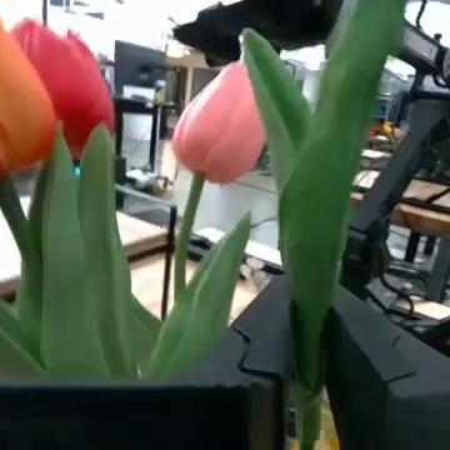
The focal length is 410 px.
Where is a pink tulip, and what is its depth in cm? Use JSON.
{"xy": [218, 138], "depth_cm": 13.7}
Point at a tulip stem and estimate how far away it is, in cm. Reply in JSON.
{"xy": [199, 180], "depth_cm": 14.3}
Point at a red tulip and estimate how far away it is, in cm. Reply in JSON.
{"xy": [60, 55], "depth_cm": 11.6}
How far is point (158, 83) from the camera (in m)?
4.279
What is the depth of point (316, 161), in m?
0.081
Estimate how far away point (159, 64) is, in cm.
424.1
